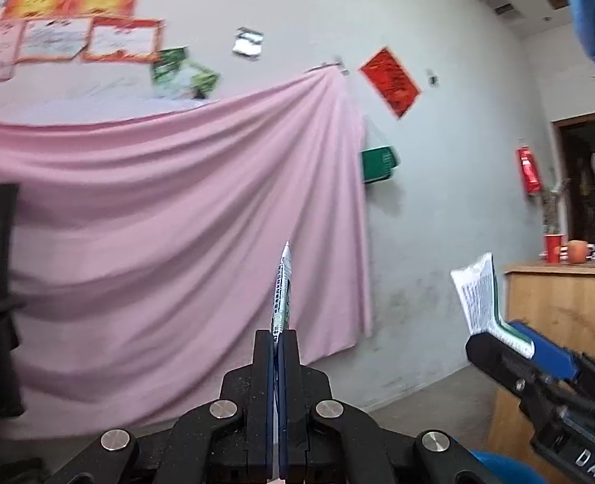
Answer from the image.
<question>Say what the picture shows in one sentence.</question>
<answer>The picture shows a black gripper holding a thin item upright in a room with a pink cloth draped over the wall, with another black mechanical part and a wooden cabinet on the right.</answer>
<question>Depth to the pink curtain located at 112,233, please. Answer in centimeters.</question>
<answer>90 cm</answer>
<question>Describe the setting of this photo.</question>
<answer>It is an indoor room with a plain, pale wall partly covered by hanging cloth.</answer>
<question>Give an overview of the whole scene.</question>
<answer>A large pink cloth hangs across a pale wall, with papers and a red diamond-shaped decoration higher up. Black gripper fingers reach up from the bottom of the view, holding a thin item between them, and another black mechanical part on the right has a white and green packet at its end. A wooden cabinet with a few items on top stands at the right, near a doorway.</answer>
